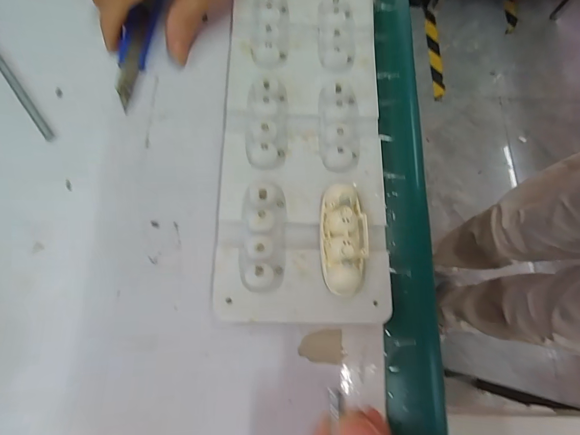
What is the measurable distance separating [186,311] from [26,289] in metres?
0.092

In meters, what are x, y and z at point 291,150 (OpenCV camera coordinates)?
(0.001, -0.042, 0.216)

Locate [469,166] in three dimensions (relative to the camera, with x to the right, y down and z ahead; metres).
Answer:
(0.617, -0.175, 1.187)

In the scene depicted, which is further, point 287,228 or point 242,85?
point 242,85

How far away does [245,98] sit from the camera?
222mm

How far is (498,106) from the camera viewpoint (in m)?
1.275

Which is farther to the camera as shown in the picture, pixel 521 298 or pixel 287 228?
pixel 521 298

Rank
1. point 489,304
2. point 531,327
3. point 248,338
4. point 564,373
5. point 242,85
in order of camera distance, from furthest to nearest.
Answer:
point 564,373 → point 489,304 → point 531,327 → point 242,85 → point 248,338

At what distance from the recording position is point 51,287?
0.655 ft

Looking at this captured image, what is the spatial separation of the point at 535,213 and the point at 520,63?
0.970 meters

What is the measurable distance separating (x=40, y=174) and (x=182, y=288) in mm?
118

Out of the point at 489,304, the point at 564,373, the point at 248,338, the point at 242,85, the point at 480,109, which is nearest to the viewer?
the point at 248,338

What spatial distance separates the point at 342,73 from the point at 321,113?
3.5 centimetres

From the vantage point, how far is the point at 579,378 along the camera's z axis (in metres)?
1.050

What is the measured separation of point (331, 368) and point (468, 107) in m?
1.329

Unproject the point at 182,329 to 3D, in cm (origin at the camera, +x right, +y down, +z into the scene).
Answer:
(-6.2, 6.5, 19.9)

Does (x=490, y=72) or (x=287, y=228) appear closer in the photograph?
(x=287, y=228)

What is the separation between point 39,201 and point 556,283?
807 millimetres

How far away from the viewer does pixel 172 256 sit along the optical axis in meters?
0.212

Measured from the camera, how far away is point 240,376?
195 millimetres

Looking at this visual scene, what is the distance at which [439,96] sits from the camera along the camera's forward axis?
1246mm

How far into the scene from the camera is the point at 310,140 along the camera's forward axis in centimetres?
22.0

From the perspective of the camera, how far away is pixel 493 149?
122.1cm
